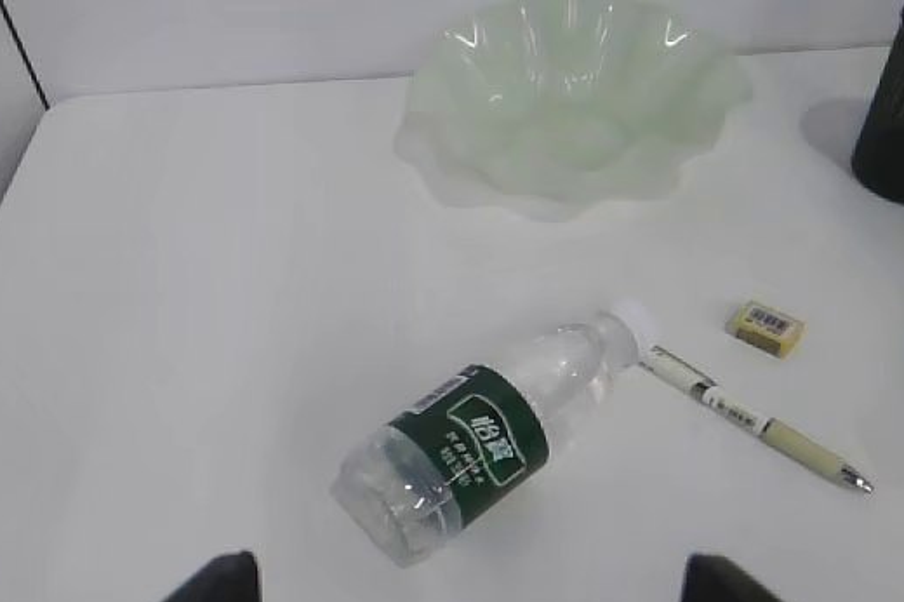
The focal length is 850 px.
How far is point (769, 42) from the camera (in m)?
0.660
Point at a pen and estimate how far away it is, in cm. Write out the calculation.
Location: (677, 373)
Opposite edges: (646, 354), (870, 491)
Apparent size = sqrt((870 - 646)**2 + (491 - 354)**2) = 263 px
Physical size ~ 12.6 cm
Distance = focal length * physical size / apparent size = 850 * 12.6 / 263 = 40.7 cm
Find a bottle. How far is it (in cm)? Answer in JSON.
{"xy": [471, 442], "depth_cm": 36.7}
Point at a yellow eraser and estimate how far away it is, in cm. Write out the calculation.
Location: (757, 322)
Opposite edges: (738, 315), (796, 342)
Apparent size = sqrt((796 - 738)**2 + (342 - 315)**2) = 64 px
Physical size ~ 3.3 cm
Distance = focal length * physical size / apparent size = 850 * 3.3 / 64 = 43.8 cm
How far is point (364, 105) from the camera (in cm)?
64.1
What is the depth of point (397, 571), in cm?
38.9
